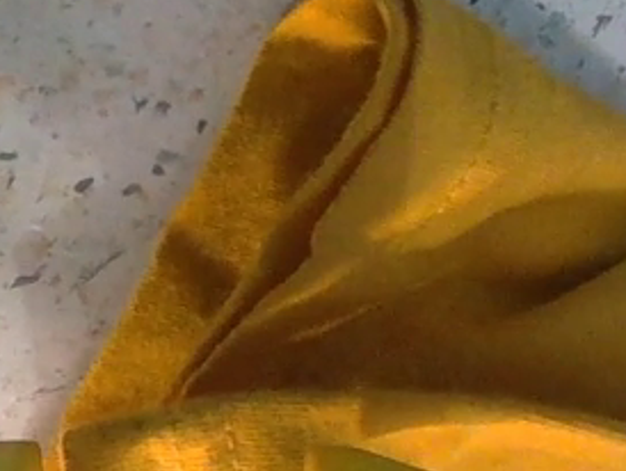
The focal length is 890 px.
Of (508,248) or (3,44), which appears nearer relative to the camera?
(3,44)

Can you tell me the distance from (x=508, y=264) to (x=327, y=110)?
0.108 feet

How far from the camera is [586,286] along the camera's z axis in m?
0.126

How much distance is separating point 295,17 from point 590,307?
5.5 cm

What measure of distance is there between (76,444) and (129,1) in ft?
0.169

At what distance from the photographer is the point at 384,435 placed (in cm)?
9.8

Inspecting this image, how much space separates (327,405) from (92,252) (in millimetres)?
36

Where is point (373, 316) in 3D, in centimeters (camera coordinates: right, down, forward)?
(0.7, 1.0, 11.5)

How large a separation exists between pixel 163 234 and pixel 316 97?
2.6 cm

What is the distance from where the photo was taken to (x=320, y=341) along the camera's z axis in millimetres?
112

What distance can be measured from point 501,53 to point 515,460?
46 mm

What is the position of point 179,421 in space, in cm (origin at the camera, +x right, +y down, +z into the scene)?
(-1.4, 2.0, 9.5)

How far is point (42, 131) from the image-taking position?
10.4 centimetres

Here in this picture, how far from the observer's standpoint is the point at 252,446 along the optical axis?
9.6 centimetres

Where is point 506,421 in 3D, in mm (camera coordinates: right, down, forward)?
(20, 20, 101)

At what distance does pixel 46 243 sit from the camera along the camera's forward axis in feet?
0.354

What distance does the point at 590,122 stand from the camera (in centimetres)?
11.6

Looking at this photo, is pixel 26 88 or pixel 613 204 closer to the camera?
pixel 26 88

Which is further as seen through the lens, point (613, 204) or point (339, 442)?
point (613, 204)

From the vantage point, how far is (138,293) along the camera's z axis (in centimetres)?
11.0

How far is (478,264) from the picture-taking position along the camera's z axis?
118 mm
